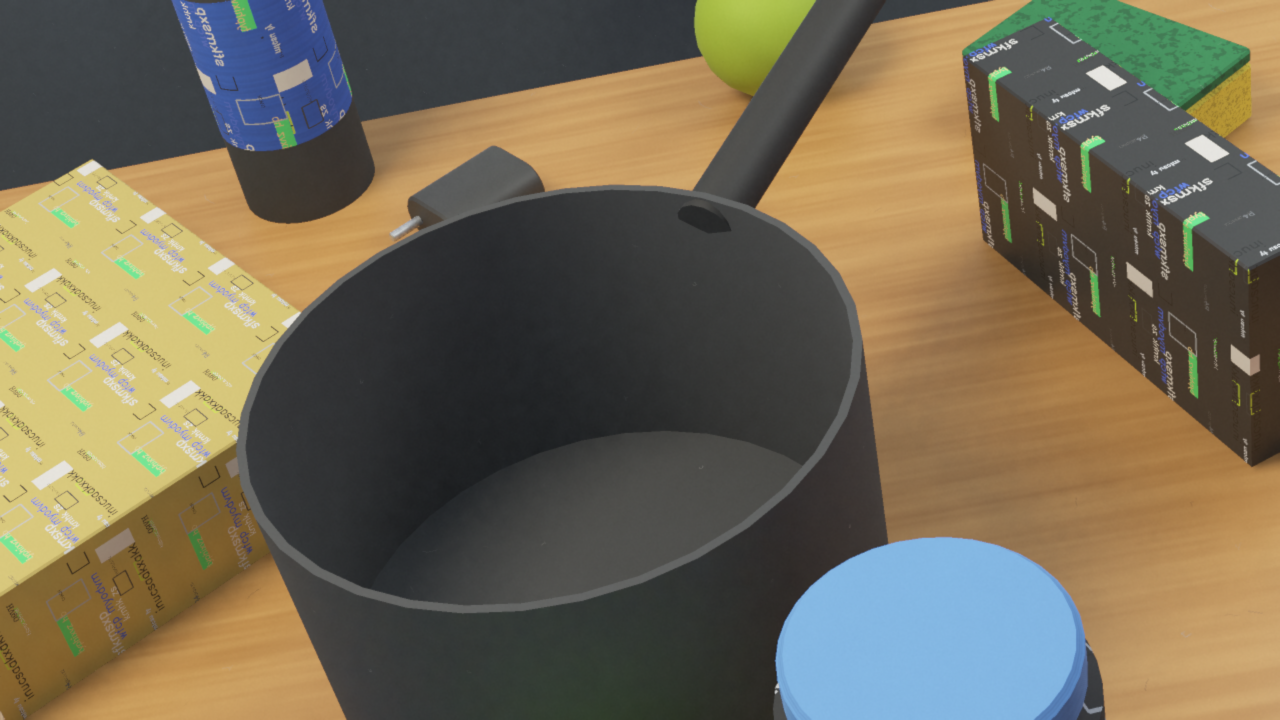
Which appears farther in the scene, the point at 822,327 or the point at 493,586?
the point at 493,586

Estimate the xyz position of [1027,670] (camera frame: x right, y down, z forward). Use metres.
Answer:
(0.094, 0.075, 0.553)

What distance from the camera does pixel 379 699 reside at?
0.702 meters

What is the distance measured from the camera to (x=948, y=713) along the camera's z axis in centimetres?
54.8

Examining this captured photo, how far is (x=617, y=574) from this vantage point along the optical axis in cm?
80.5

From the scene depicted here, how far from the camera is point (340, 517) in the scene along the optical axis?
0.799 m

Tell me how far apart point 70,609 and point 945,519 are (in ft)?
1.011

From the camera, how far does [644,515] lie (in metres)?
0.825

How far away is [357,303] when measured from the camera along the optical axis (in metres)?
0.785

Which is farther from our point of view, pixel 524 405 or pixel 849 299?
pixel 524 405

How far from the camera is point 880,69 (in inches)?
40.15

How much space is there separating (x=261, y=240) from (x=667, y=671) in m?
0.408

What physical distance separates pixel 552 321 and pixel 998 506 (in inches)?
6.77

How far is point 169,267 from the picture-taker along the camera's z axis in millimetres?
909

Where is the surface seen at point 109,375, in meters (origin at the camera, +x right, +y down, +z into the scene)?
(-0.200, 0.006, 0.863)

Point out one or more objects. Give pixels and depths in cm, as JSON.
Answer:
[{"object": "box", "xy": [1134, 224], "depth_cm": 79.2}]

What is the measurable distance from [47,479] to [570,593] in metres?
0.194

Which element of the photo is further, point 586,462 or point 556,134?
point 556,134
